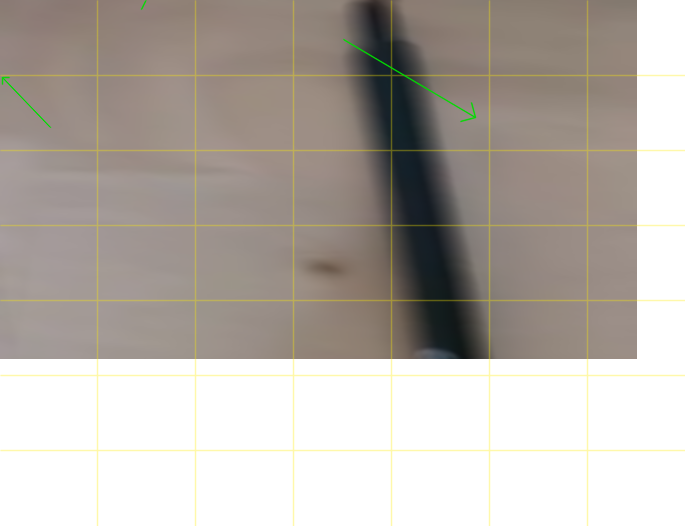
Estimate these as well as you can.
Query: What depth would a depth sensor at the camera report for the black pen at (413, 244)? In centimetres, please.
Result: 12.4
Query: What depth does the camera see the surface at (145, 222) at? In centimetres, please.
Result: 13.1
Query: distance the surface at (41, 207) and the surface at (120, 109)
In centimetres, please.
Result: 2.2
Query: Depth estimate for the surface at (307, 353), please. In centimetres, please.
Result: 12.4
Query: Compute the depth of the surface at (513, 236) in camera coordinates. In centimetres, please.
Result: 12.8
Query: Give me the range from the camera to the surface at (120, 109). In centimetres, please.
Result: 13.5
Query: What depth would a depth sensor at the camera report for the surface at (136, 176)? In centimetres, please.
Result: 13.2
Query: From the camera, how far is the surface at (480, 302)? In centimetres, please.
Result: 12.5
